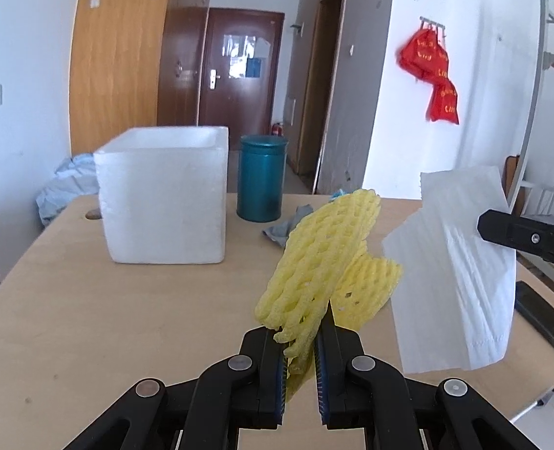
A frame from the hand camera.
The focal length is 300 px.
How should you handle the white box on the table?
Gently, without squeezing hard.

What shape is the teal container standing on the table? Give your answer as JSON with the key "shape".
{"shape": "cylinder"}

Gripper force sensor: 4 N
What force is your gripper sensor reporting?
The gripper force sensor reports 4 N.

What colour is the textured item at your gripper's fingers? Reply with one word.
Yellow

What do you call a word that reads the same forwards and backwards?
A palindrome

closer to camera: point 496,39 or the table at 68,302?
the table at 68,302

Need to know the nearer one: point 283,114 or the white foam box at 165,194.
the white foam box at 165,194

